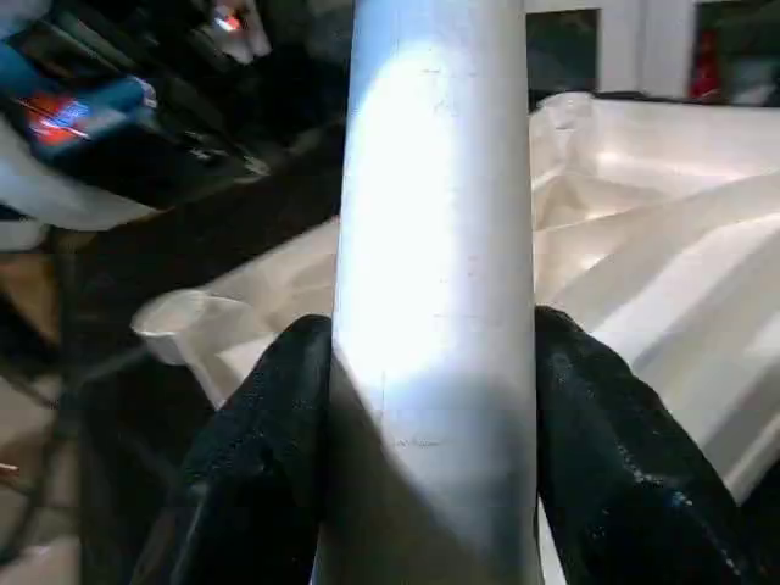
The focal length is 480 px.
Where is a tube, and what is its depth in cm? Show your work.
Pixel: (435, 269)
Endpoints: (335, 292), (531, 292)
Size in pixels = 531 - 335 = 196 px
Actual size: about 3.7 cm
Distance from the camera = focal length * actual size / size in pixels = 480 * 3.7 / 196 = 9.1 cm
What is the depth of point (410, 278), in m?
0.085
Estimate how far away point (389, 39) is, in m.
0.100
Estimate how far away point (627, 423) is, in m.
0.067
